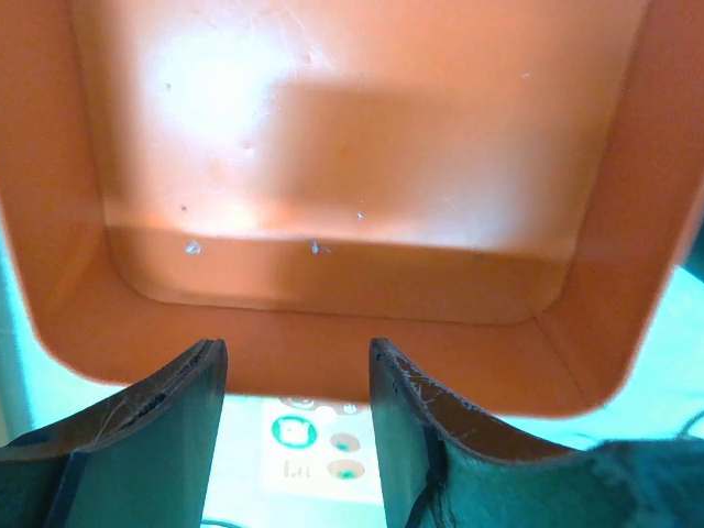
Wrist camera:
[request] Measure the sideways offset of the orange tray at (305, 176) from the jaws. Reply in plain English.
[reply] Probably 2 mm right.
[request] Is the orange tray at (305, 176) beyond where the jaws end up after a 140 mm advance along their pointing direction? Return a boolean.
[reply] False
